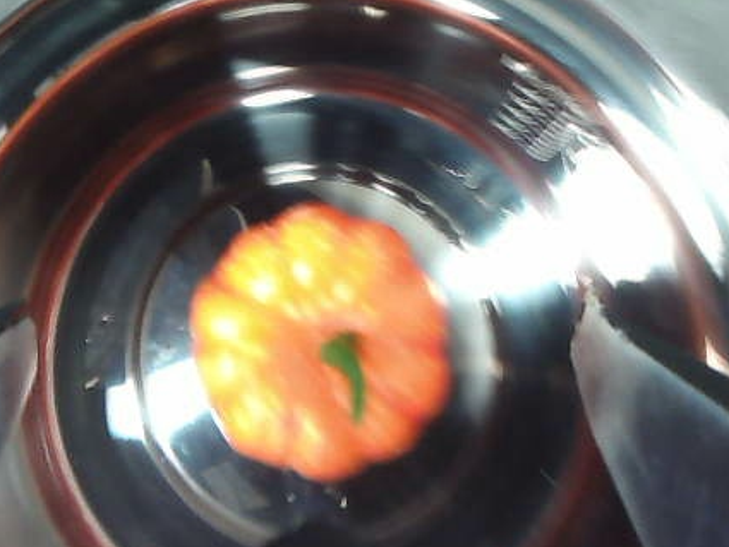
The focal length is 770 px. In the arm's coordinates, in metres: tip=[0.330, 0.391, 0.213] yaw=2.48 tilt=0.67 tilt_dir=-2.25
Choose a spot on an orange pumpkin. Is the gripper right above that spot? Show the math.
Orange pumpkin: pixel (319, 366)
Where the gripper would land: (299, 354)
Gap right in the picture ~ 0.005 m
Gap up in the picture ~ -0.004 m
Picture right, in the arm's axes = (cos(yaw), sin(yaw)) = (cos(2.48), sin(2.48)) = (-0.789, 0.614)
Picture up, in the arm's axes = (-sin(yaw), cos(yaw)) = (-0.614, -0.789)
Move = gap right * picture right + gap up * picture up = 0.005 * (-0.789, 0.614) + (-0.004) * (-0.614, -0.789) = (-0.001, 0.006) m
New position = tip + move = (0.330, 0.391) + (-0.001, 0.006) = (0.329, 0.397) m
Distance to move = sqrt((-0.001)**2 + 0.006**2) = 0.006 m
Lined up (within 0.02 m)? 0.006 < 0.02, so yes
